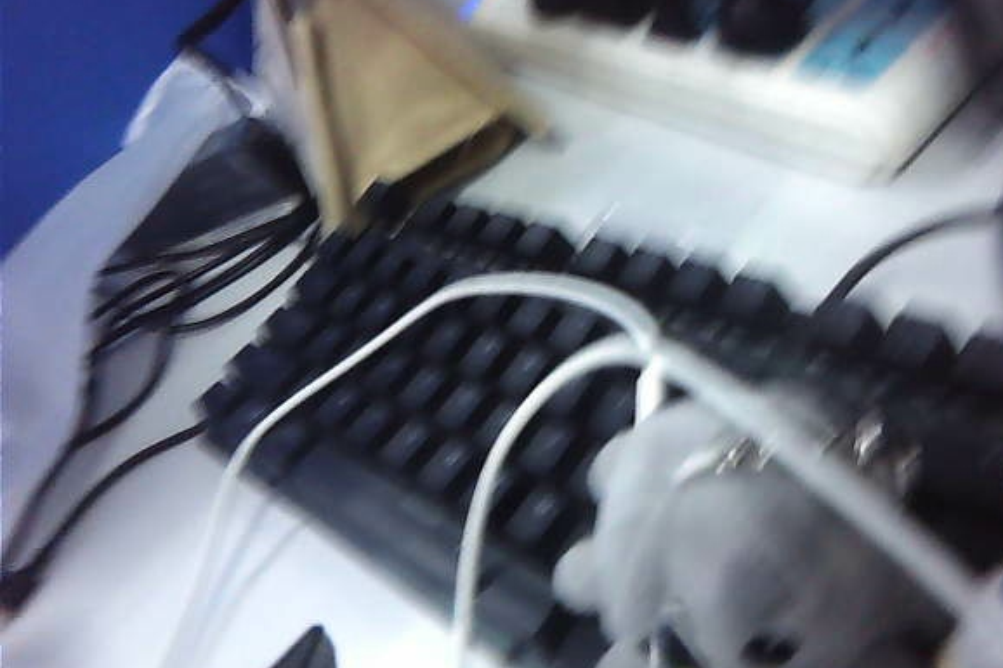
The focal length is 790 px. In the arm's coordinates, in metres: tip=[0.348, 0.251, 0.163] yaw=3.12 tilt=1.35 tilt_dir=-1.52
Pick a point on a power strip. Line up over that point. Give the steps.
Power strip: at (806, 108)
Going straight down, the gripper lands: below the image
Gap right in the image: about 0.072 m
Gap up in the image: about 0.236 m
Image right, in the arm's axes = (cos(yaw), sin(yaw)) = (cos(3.12), sin(3.12)) = (-1.000, 0.022)
Image up, in the arm's axes = (-sin(yaw), cos(yaw)) = (-0.022, -1.000)
Move = gap right * image right + gap up * image up = 0.072 * (-1.000, 0.022) + 0.236 * (-0.022, -1.000) = (-0.077, -0.234) m
Target = tip + move = (0.348, 0.251) + (-0.077, -0.234) = (0.271, 0.017) m
Distance to move = sqrt((-0.077)^2 + (-0.234)^2) = 0.246 m
Lined up before the move (within 0.02 m)? 0.246 >= 0.02, so no
